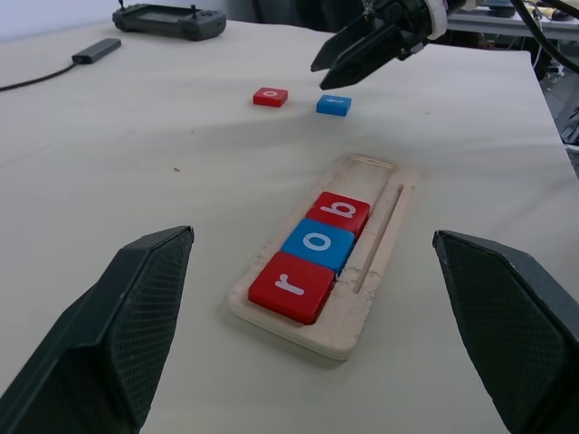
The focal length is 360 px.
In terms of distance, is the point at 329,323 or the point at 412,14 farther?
the point at 412,14

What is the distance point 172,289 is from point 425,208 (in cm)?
17.0

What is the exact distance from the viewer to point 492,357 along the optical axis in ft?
0.24

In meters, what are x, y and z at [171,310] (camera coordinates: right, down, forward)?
(-0.028, 0.022, 0.084)

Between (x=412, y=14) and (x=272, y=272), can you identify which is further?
(x=412, y=14)

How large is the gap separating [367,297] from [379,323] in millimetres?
11

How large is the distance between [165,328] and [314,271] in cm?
8.5

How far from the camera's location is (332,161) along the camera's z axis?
0.26 m

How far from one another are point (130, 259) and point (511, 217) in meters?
0.21

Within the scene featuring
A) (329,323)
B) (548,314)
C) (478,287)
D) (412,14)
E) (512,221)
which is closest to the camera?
(548,314)

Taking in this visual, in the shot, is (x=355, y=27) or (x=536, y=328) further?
(x=355, y=27)

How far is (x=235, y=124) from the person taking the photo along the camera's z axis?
308 millimetres

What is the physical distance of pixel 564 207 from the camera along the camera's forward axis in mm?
222

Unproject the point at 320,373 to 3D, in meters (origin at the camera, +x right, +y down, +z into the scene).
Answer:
(0.011, 0.057, 0.130)

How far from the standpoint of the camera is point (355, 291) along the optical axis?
0.15 metres

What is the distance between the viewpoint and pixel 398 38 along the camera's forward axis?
274 mm

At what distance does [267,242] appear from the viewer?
0.18 meters

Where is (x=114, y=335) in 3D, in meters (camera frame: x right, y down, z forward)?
(-0.029, 0.019, 0.058)

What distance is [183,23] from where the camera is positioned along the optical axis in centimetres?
55.5

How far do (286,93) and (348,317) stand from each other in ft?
0.87

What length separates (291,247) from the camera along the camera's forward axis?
0.17 m

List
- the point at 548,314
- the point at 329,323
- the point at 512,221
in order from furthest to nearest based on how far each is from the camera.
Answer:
the point at 512,221
the point at 329,323
the point at 548,314

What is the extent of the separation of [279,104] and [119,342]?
0.31 metres
